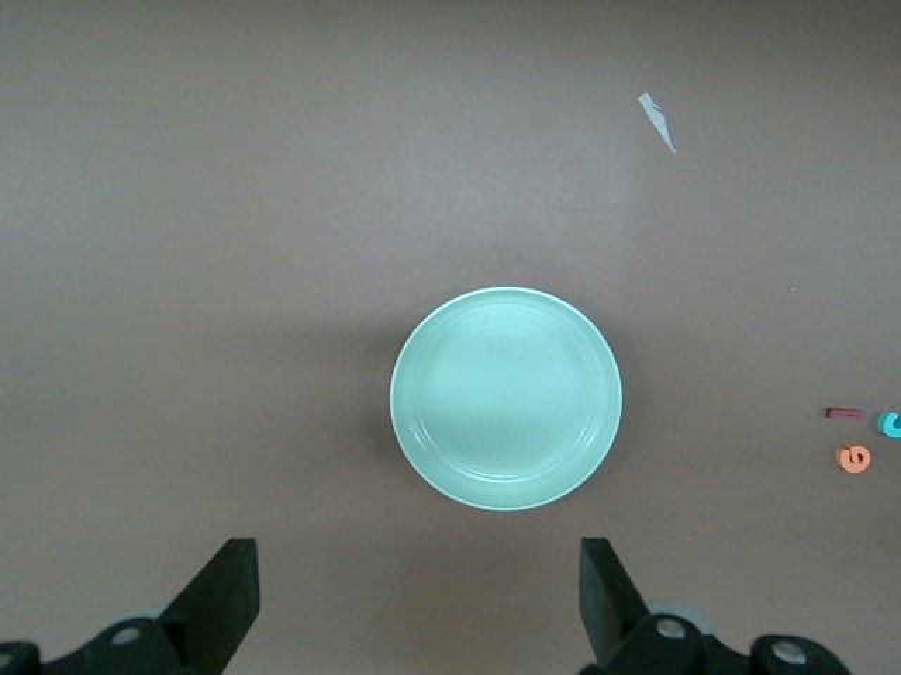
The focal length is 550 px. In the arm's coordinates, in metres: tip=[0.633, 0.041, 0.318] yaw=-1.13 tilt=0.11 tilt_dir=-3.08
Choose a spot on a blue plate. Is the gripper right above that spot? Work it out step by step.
Blue plate: pixel (508, 390)
Going straight down, the gripper lands at: (457, 346)
Gap right in the image ≈ 0.044 m
Gap up in the image ≈ -0.040 m
Image right, in the arm's axes = (cos(yaw), sin(yaw)) = (cos(-1.13), sin(-1.13)) = (0.427, -0.904)
Image up, in the arm's axes = (-sin(yaw), cos(yaw)) = (0.904, 0.427)
Move = gap right × image right + gap up × image up = 0.044 × (0.427, -0.904) + (-0.040) × (0.904, 0.427) = (-0.017, -0.057) m
Goal = tip + move = (0.633, 0.041) + (-0.017, -0.057) = (0.616, -0.016) m
Distance to move = √((-0.017)² + (-0.057)²) = 0.059 m
Lined up (within 0.02 m)? 0.059 ≥ 0.02, so no
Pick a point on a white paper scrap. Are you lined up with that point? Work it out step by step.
White paper scrap: pixel (652, 108)
Going straight down, the gripper lands at: (457, 346)
Gap right in the image ≈ 0.164 m
Gap up in the image ≈ 0.196 m
Image right, in the arm's axes = (cos(yaw), sin(yaw)) = (cos(-1.13), sin(-1.13)) = (0.427, -0.904)
Image up, in the arm's axes = (-sin(yaw), cos(yaw)) = (0.904, 0.427)
Move = gap right × image right + gap up × image up = 0.164 × (0.427, -0.904) + 0.196 × (0.904, 0.427) = (0.247, -0.065) m
Goal = tip + move = (0.633, 0.041) + (0.247, -0.065) = (0.880, -0.024) m
Distance to move = √(0.247² + (-0.065)²) = 0.255 m
Lined up (within 0.02 m)? 0.255 ≥ 0.02, so no
